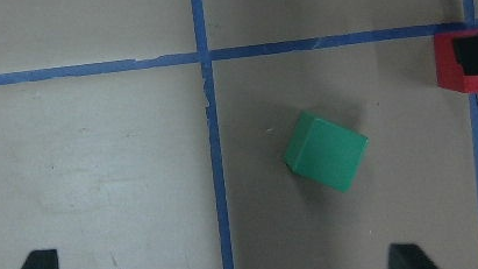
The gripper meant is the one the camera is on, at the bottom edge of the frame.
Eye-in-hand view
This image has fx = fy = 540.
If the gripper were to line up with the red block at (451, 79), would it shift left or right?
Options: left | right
right

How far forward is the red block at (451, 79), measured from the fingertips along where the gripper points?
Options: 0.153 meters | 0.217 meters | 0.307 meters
0.307 meters

